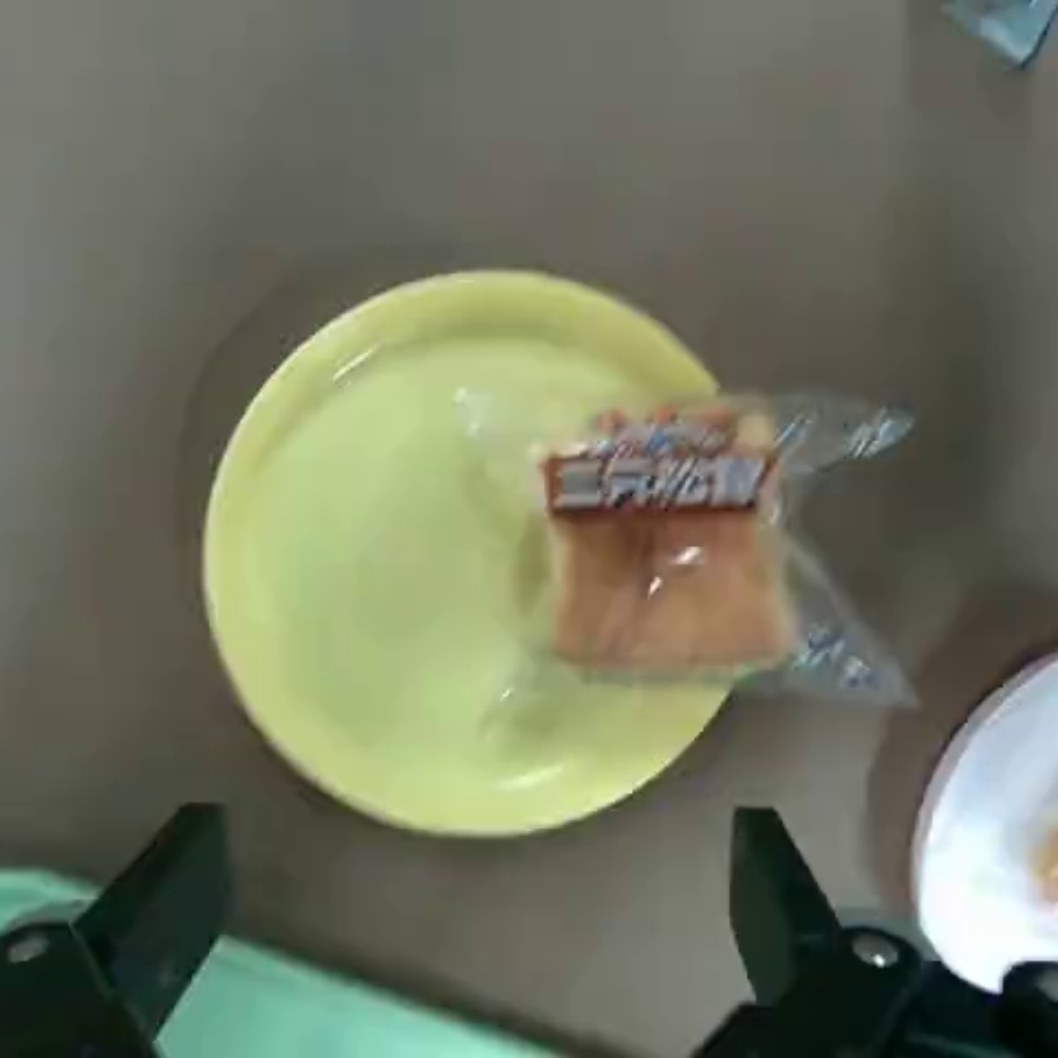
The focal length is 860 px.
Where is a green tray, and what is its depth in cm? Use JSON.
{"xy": [254, 1001], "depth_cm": 29.9}
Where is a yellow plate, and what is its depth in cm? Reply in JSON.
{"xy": [373, 578], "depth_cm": 28.9}
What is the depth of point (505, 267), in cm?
28.8
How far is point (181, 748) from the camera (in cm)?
28.9
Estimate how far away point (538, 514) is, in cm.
29.6
